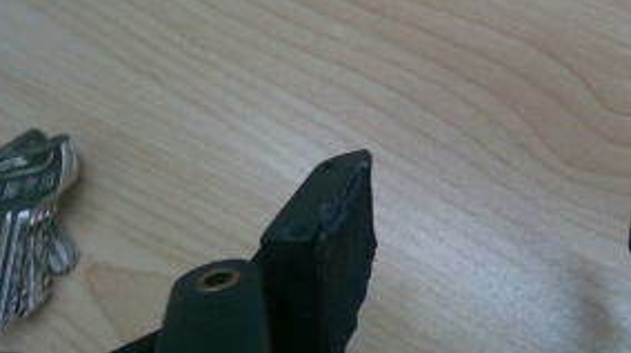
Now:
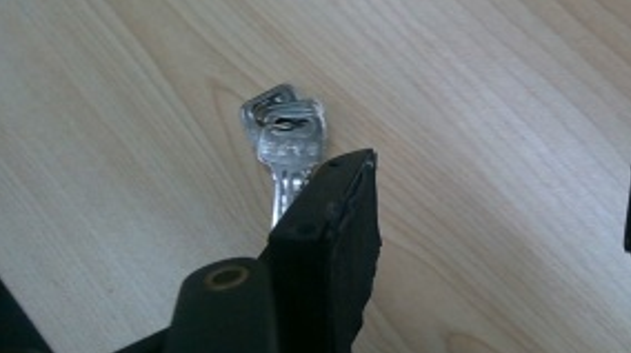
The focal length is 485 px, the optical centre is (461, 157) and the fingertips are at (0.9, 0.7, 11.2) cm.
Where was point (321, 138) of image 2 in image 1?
[59, 168]
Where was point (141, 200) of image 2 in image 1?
out of view
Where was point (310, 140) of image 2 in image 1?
[46, 171]
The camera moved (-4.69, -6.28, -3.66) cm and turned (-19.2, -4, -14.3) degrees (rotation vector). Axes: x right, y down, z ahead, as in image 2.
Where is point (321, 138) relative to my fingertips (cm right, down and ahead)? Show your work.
Match in image 1: (59, 168)
Lens distortion: small
Corrected for the turn = (59, 168) rotated by (19.2, 4, 14.3) degrees = (113, -96)
Parallax in y = -96 - 138 = -234 px
Pixels from centre = -96 - 157 = -253 px
Depth = (focal length · move down - pixels from centre · move ahead) / parallax = (485 · (-6.28) - (-253) · (-3.66)) / (-234) = (-3045.8 - 925.98) / (-234) = -3971.78 / (-234) = 17.0 cm
Right of the camera = (x - centre x) · depth / focal length = (321 - 461) · 17.0 / 485 = -4.9 cm
Down from the camera = (y - centre y) · depth / focal length = (138 - 157) · 17.0 / 485 = -0.7 cm
From the fingertips = (right, down, depth) - fingertips = (-4.9, -0.7, 17.0) - (0.9, 0.7, 11.2) = (-5.8, -1.4, 5.8) cm
Is that point where the fingertips would close? no
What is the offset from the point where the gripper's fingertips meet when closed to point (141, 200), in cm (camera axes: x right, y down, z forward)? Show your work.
Match in image 1: out of view, so can't triangulate
Depth ≈ 17.6 cm
Right of the camera = (x - centre x) · depth / focal length = (141 - 461) · 17.6 / 485 = -11.6 cm
Down from the camera = (y - centre y) · depth / focal length = (200 - 157) · 17.6 / 485 = 1.6 cm
From the fingertips = (right, down, depth) - fingertips = (-11.6, 1.6, 17.6) - (0.9, 0.7, 11.2) = (-12.5, 0.9, 6.4) cm
Is that point where the fingertips would close? no
